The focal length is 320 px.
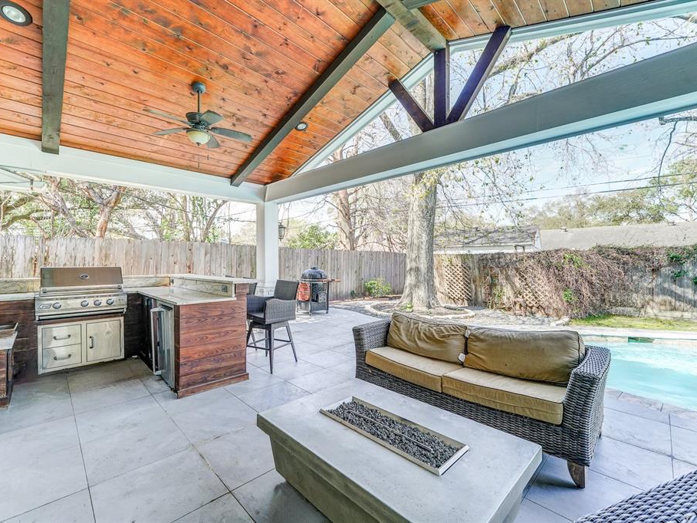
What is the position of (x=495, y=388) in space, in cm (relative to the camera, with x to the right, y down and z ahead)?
(97, 84, 214)

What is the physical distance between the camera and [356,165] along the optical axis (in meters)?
4.56

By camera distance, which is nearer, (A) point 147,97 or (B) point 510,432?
(B) point 510,432

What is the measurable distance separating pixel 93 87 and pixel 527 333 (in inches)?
188

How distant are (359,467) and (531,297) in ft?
25.1

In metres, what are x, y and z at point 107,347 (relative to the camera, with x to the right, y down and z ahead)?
(-2.87, 1.02, 3.82)

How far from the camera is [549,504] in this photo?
1.72 m

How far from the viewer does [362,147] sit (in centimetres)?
921

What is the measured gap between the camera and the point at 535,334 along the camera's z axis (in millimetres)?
2403

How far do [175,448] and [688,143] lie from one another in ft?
26.4

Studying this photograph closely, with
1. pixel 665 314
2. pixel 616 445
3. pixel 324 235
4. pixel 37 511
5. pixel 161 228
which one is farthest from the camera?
pixel 324 235

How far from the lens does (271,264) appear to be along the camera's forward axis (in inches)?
254

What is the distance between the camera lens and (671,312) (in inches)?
258

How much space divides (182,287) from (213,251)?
333cm

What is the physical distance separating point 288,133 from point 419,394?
389 centimetres

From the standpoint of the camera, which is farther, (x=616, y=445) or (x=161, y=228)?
(x=161, y=228)

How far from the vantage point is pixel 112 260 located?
617cm

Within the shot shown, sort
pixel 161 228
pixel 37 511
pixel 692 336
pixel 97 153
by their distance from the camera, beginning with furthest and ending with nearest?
pixel 161 228 → pixel 692 336 → pixel 97 153 → pixel 37 511

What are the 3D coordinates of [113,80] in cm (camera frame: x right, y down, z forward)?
(-246, -189, 335)

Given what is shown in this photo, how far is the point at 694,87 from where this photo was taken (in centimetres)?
224

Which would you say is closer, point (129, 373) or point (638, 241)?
point (129, 373)

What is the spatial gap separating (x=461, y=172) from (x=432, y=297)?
2891mm

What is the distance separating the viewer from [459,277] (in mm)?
8824
